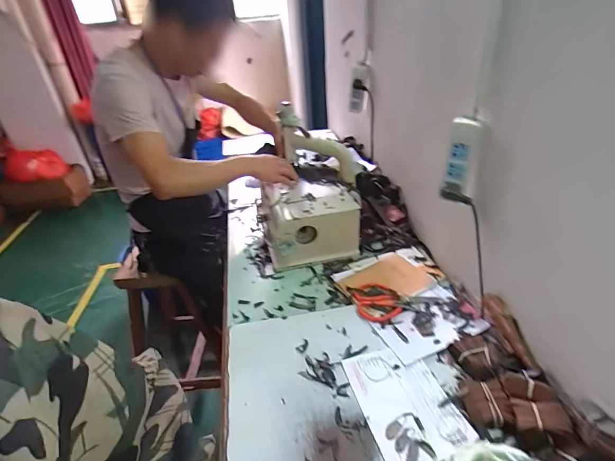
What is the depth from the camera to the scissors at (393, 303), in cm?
80.9
